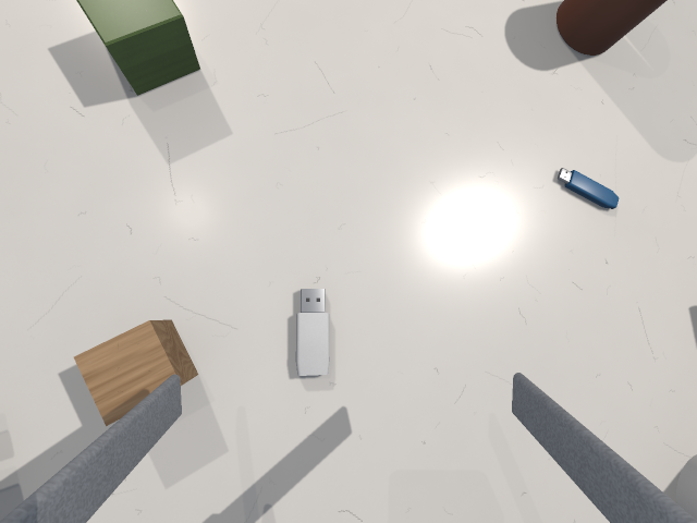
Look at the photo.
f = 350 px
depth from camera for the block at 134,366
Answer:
13.5 cm
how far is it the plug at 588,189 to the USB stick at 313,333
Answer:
19.0 cm
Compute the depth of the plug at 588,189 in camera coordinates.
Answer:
21.7 cm
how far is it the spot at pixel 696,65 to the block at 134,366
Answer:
40.6 cm
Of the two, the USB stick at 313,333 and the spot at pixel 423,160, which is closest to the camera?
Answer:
the USB stick at 313,333
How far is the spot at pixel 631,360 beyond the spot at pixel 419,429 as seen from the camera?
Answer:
2.9 cm
